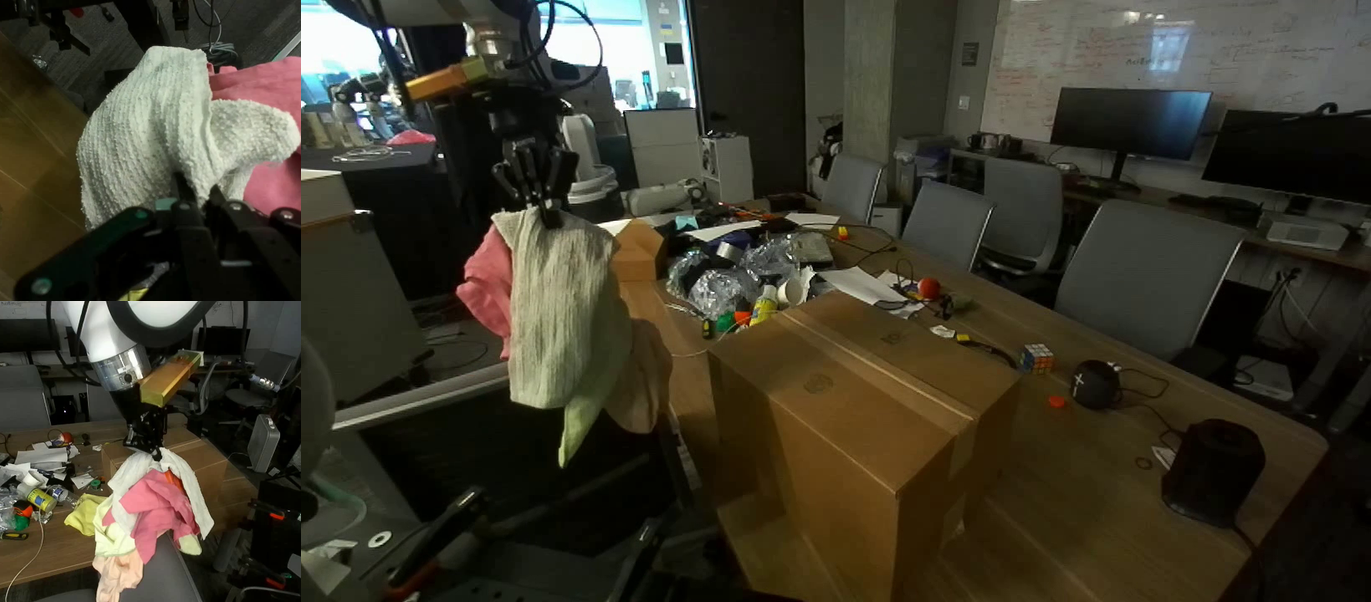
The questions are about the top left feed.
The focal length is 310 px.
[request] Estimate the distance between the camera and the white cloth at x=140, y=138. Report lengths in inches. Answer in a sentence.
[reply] From where the picture was taken, the white cloth at x=140, y=138 is about 6.5 in away.
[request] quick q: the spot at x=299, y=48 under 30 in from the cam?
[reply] yes
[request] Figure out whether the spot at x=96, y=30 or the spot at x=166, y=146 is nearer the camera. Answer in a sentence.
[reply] Comparing the spot at x=166, y=146 and the spot at x=96, y=30, the smaller distance from the camera belongs to the spot at x=166, y=146.
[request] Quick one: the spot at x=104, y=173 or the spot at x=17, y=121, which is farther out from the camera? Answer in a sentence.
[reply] As for the spot at x=17, y=121 and the spot at x=104, y=173, the farther away is the spot at x=17, y=121.
